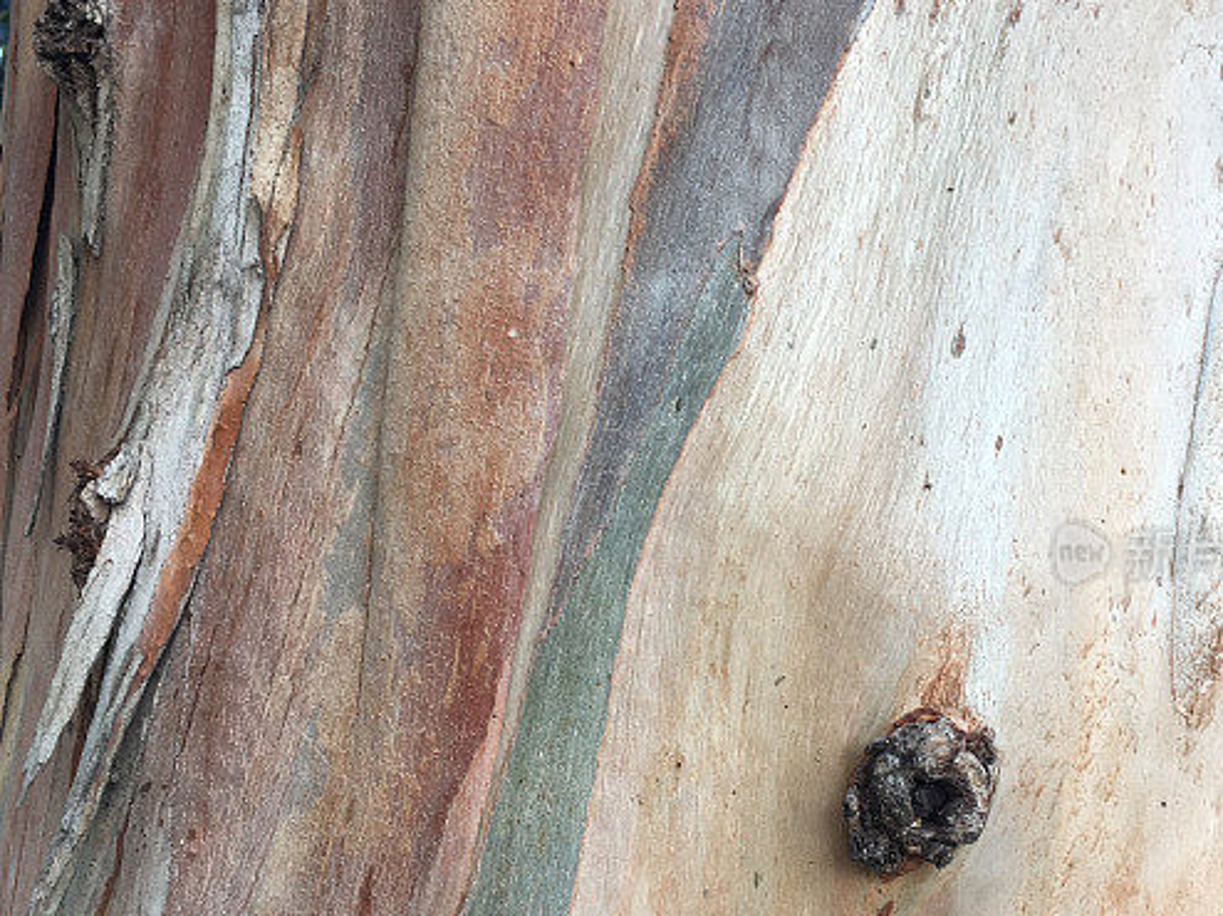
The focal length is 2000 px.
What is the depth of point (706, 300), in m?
0.648
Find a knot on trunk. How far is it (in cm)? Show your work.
Pixel: (919, 793)
Opposite edges: (860, 862), (976, 726)
Apparent size = sqrt((976 - 860)^2 + (862 - 726)^2) = 179 px
Physical size: about 5.8 cm
Depth = focal length * physical size / apparent size = 2000 * 5.8 / 179 = 64.8 cm
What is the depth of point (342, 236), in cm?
65.4
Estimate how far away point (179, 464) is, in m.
0.662
